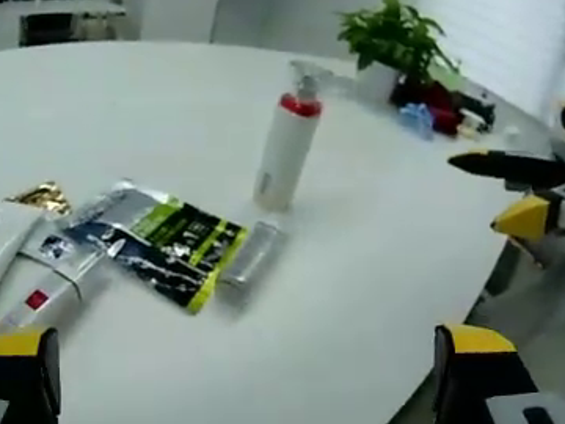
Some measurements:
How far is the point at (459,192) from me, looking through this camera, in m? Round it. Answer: It's about 0.60 meters away.
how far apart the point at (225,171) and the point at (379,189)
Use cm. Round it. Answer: Straight line: 24 centimeters.
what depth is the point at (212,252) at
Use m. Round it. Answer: 0.30 meters.
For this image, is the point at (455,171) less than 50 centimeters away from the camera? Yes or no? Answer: No
